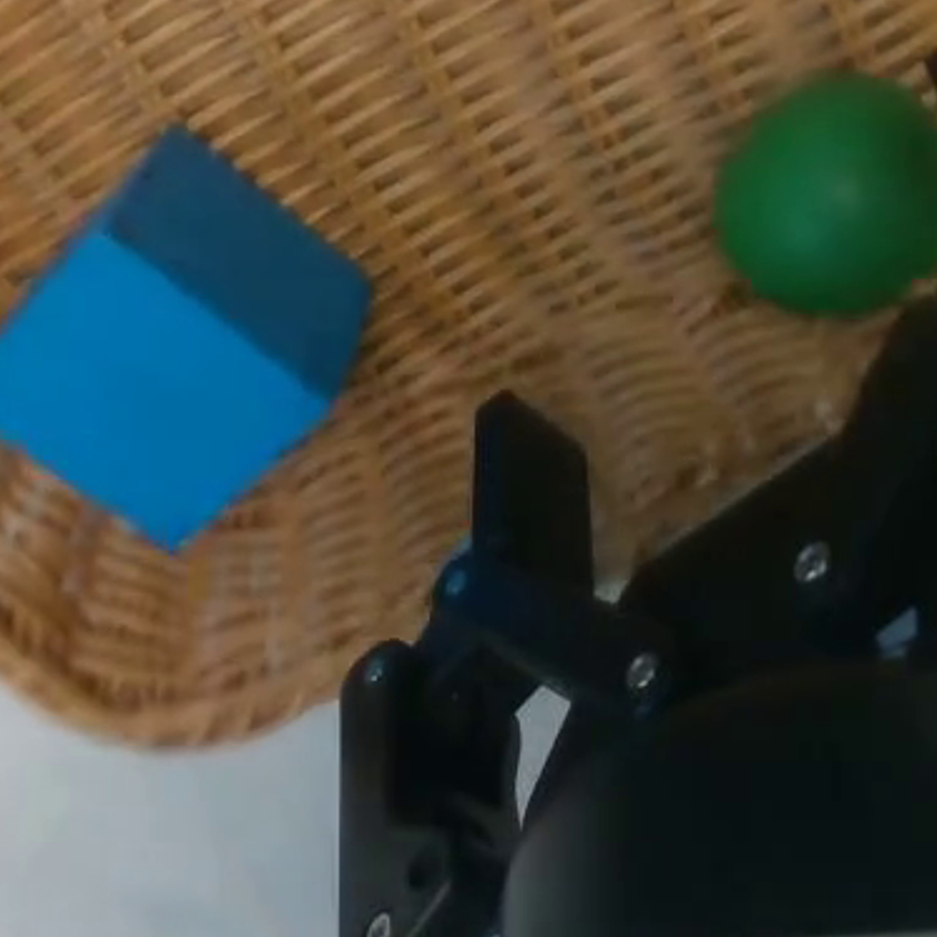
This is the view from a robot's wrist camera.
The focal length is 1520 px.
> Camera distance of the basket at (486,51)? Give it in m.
Maybe 0.290 m.
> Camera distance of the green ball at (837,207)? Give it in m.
Maybe 0.268 m.
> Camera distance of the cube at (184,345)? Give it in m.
Maybe 0.268 m.
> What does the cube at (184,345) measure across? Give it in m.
That'd be about 0.051 m.
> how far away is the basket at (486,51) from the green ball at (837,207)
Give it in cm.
The distance is about 7.4 cm.
